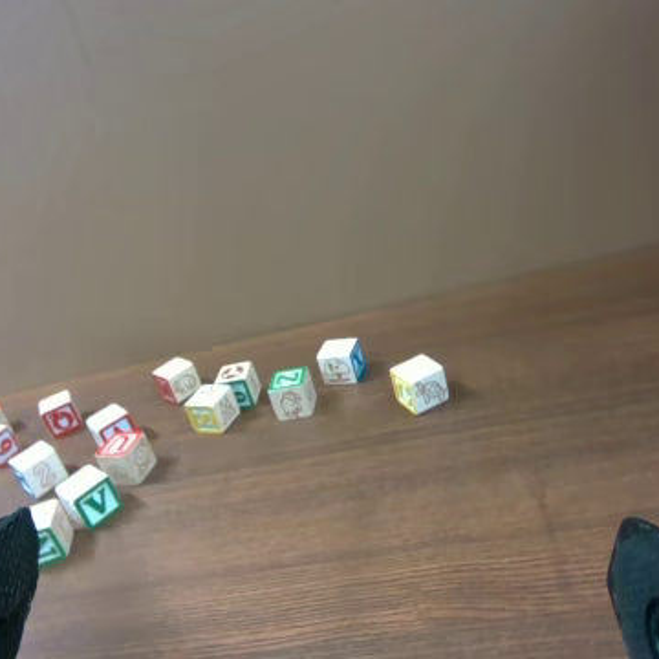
If the photo were cut vertically halfway between the top cube at (339, 356) and the small pale wooden cube at (39, 467), would the top cube at (339, 356) be on the left or right piece?
Right
Looking from the camera, where would a wedge on the small pale wooden cube at (39, 467) stop it from drifting sideways into the top cube at (339, 356), left or right?
Right
